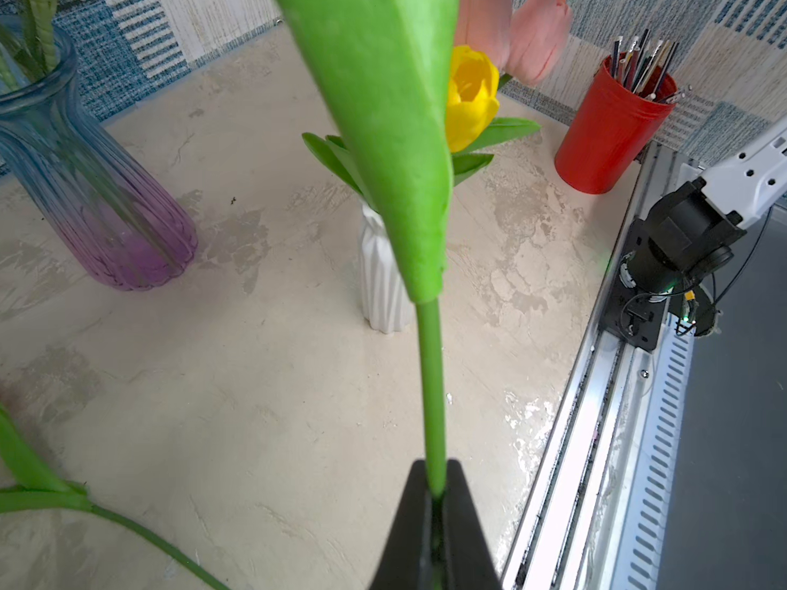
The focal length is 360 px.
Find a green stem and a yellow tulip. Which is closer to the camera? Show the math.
Green stem: at (428, 314), depth ≈ 6.8 cm
Yellow tulip: at (474, 104), depth ≈ 14.1 cm
Comparison: 6.8 < 14.1
Closer to the camera: green stem
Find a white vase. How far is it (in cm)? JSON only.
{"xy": [389, 309], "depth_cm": 36.5}
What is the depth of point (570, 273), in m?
0.496
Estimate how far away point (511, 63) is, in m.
0.189
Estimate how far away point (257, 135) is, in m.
0.544
